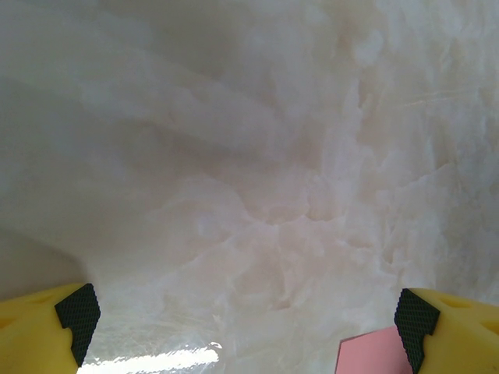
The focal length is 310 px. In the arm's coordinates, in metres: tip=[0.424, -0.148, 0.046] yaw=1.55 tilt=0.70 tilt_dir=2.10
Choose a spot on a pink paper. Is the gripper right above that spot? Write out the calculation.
Pink paper: pixel (376, 352)
Spot straight below the gripper: (200, 270)
Error right in the image ≈ 0.127 m
Error up in the image ≈ -0.082 m
Image right, in the arm's axes = (cos(yaw), sin(yaw)) = (cos(1.55), sin(1.55)) = (0.021, 1.000)
Image up, in the arm's axes = (-sin(yaw), cos(yaw)) = (-1.000, 0.021)
Move = error right × image right + error up × image up = 0.127 × (0.021, 1.000) + (-0.082) × (-1.000, 0.021) = (0.085, 0.125) m
Goal = tip + move = (0.424, -0.148) + (0.085, 0.125) = (0.509, -0.023) m
Length of the move = √(0.085² + 0.125²) = 0.151 m
Lined up (within 0.02 m)? 0.151 ≥ 0.02, so no
